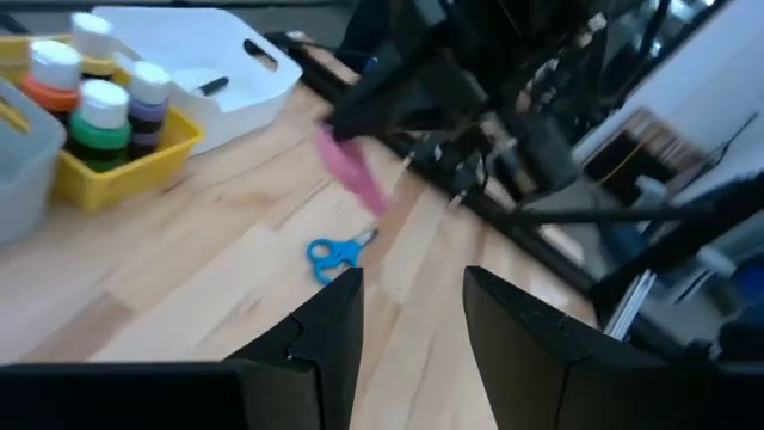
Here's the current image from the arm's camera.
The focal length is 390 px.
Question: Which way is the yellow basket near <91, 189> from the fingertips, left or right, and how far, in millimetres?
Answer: 225 mm left

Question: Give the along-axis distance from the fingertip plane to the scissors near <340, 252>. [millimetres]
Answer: ~288 mm

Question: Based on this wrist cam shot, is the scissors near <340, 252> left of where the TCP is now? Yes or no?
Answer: yes

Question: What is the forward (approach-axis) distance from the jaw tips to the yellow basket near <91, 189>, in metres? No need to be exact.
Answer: ~0.17 m

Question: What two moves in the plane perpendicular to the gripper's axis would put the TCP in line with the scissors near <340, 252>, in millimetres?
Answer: 59 mm left, then 124 mm down

